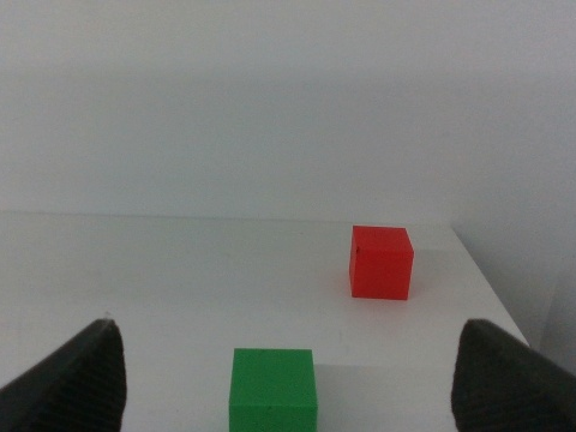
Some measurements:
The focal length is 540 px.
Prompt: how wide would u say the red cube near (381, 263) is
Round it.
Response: Approximately 5 cm.

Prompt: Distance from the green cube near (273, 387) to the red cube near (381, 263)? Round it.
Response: About 20 cm, straight-line.

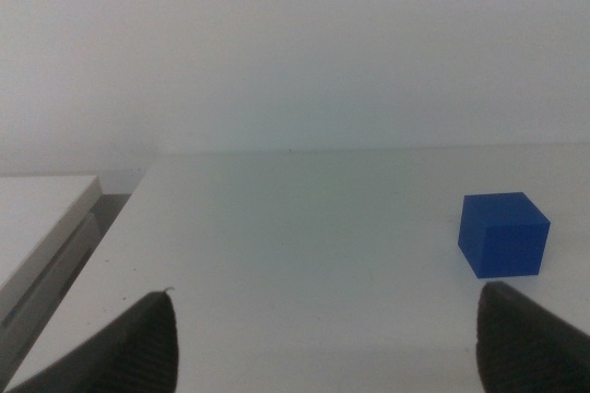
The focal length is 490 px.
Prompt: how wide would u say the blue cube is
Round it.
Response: Approximately 7 cm.

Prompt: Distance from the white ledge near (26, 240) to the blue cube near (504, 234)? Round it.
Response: About 42 cm, straight-line.

